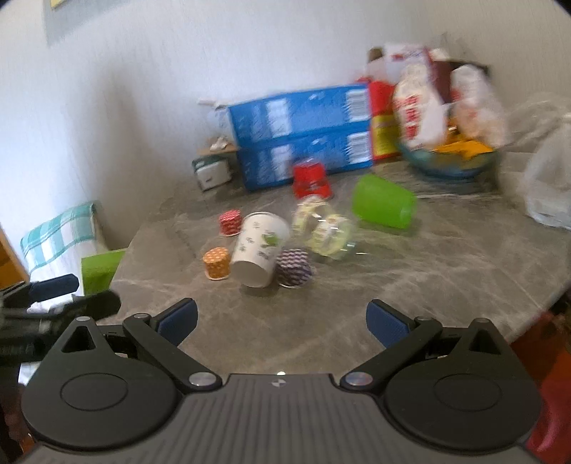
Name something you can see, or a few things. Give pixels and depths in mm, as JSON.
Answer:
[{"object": "white paper cup", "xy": [259, 249], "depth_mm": 320}, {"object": "red cup", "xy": [311, 181], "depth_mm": 492}, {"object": "green plastic cup", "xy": [384, 206], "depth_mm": 365}]

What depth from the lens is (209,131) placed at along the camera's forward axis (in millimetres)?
759

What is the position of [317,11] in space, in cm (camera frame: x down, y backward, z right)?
(-71.0, -59.9, 10.3)

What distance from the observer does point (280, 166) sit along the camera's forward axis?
23.29 inches

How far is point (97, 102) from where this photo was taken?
2.032ft

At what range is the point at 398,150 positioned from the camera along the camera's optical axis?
632 millimetres

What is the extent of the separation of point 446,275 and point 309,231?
18.3 cm

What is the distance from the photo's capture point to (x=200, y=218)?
55.8 cm

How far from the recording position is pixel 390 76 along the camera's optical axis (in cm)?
62.9

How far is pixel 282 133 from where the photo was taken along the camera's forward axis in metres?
0.548

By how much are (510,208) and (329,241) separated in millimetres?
361

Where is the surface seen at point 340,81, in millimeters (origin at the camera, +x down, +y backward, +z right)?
(-508, -739, 181)

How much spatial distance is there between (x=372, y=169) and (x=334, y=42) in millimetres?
464

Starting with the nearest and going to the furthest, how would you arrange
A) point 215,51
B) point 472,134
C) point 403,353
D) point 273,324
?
1. point 403,353
2. point 273,324
3. point 472,134
4. point 215,51

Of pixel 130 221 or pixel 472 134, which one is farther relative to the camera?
pixel 130 221

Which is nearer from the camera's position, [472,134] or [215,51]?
[472,134]

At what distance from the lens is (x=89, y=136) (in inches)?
26.26

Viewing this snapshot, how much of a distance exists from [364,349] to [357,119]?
0.505 m
